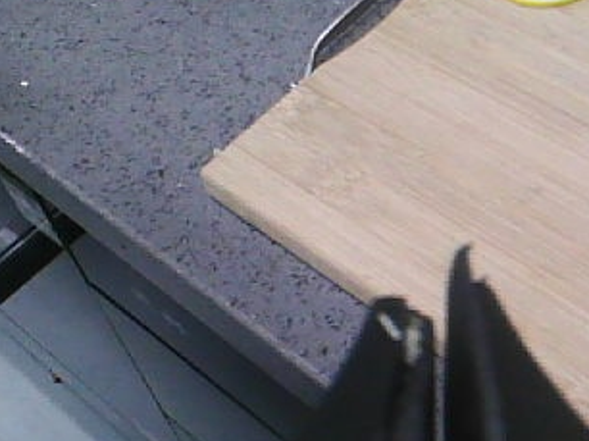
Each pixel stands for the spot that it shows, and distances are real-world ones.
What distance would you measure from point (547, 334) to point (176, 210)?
17.1 cm

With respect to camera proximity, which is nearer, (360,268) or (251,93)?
(360,268)

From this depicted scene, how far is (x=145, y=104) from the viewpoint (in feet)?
1.537

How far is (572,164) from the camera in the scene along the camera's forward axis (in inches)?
15.40

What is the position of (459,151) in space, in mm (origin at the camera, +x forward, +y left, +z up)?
(404, -71, 29)

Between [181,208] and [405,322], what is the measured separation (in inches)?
13.00

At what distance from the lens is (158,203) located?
432 mm

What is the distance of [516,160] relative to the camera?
1.302 ft

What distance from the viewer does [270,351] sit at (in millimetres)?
388

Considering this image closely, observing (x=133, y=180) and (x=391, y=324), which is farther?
(x=133, y=180)

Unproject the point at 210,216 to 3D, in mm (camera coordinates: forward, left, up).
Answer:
(424, 36, 2)

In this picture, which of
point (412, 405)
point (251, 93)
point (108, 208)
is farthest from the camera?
point (251, 93)

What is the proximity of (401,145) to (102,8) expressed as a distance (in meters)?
0.197

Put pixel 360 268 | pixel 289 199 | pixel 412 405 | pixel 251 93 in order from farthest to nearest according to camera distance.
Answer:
pixel 251 93
pixel 289 199
pixel 360 268
pixel 412 405

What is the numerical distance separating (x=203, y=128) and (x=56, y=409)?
99.0cm

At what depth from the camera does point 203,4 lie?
1.657ft

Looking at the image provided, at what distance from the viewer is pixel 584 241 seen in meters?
0.369

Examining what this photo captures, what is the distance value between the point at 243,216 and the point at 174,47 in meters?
0.121

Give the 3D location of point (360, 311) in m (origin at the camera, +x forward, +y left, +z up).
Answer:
(0.385, -0.027, -0.036)

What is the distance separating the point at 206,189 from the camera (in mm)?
424

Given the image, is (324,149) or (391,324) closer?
(391,324)

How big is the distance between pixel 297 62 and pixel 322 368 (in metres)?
0.167

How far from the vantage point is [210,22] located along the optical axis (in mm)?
496
